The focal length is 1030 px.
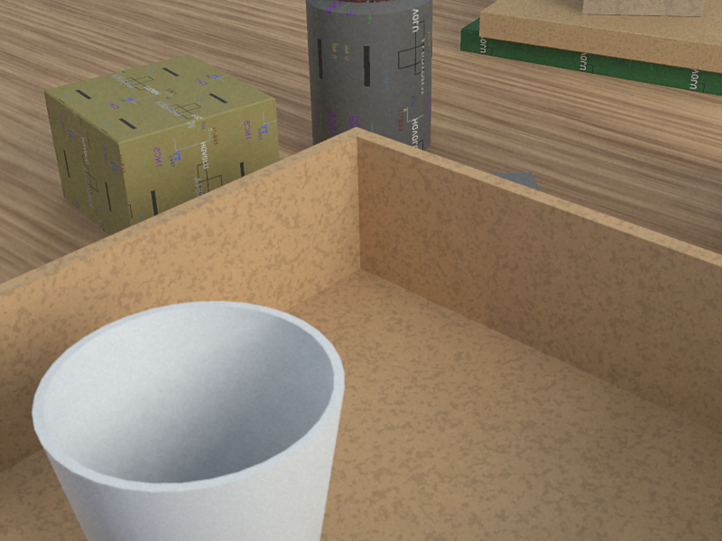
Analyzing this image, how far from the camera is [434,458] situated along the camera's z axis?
1.292ft

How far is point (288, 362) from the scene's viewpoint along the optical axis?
1.086 feet

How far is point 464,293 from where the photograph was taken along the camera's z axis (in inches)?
18.55

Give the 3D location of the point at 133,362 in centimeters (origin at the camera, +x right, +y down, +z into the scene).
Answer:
(-7.4, 3.0, 33.2)

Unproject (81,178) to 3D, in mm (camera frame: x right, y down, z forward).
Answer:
(-153, -51, 561)

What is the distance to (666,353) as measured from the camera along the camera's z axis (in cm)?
40.5

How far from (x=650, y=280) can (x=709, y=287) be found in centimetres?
2.5

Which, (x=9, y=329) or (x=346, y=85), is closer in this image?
(x=9, y=329)

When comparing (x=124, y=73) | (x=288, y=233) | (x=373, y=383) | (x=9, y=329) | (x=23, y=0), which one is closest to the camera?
(x=9, y=329)

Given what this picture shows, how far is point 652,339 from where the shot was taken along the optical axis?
407 mm

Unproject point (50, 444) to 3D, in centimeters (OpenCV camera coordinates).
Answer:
(-8.4, 4.7, 27.7)

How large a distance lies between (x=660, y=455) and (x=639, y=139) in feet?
1.011

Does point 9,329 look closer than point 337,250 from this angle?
Yes

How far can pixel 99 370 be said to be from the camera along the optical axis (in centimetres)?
32.3

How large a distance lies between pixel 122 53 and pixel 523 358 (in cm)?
49.8

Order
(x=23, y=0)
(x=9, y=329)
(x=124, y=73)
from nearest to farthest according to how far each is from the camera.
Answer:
(x=9, y=329)
(x=124, y=73)
(x=23, y=0)

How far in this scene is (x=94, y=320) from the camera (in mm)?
401

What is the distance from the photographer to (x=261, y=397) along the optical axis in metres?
0.343

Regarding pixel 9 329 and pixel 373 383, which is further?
pixel 373 383

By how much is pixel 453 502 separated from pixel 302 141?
13.42 inches

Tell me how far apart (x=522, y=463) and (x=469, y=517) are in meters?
0.035

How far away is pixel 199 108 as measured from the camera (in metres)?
0.535

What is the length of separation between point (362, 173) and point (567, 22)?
319 mm
